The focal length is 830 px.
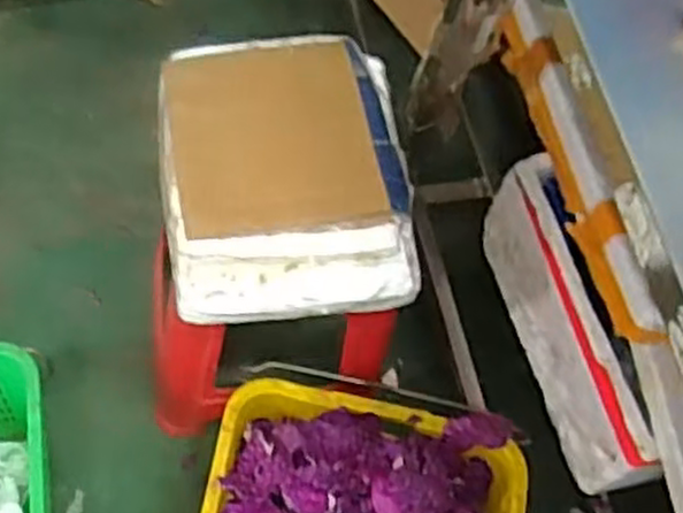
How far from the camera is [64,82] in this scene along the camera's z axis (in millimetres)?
1644

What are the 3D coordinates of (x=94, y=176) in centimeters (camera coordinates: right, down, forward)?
(-46.2, -14.7, 153.8)

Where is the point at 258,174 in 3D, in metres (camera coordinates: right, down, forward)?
(-0.103, -0.093, 1.005)

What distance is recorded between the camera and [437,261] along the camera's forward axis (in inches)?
53.99

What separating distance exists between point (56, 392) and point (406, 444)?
1.888 feet

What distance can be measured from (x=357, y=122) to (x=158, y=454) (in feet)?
2.11

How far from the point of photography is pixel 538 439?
1406 mm

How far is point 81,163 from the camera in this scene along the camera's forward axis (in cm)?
154.8

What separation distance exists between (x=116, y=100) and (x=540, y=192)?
2.783 ft

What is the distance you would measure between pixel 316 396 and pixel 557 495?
0.48 metres

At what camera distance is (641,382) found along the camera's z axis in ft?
3.49

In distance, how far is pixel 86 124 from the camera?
158.9cm

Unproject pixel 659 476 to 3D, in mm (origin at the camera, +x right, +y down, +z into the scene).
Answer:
(373, 267, 1031)

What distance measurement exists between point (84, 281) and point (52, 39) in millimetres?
558

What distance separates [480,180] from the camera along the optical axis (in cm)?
142.7

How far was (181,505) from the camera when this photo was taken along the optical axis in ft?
4.39

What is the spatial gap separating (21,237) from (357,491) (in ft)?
2.74

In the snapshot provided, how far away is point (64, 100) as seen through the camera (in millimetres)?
1617
